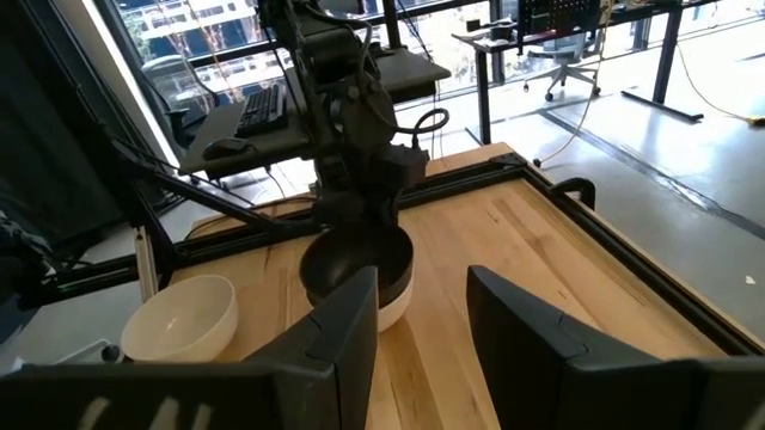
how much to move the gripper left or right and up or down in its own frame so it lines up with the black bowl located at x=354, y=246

To line the gripper up with the black bowl located at x=354, y=246 in its own frame, it should move 62 millimetres to the left and 180 millimetres down.

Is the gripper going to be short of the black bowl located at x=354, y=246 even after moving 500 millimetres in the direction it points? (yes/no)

no

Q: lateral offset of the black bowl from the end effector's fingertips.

The lateral shift required before the jaws line up with the black bowl is 62 millimetres to the left.

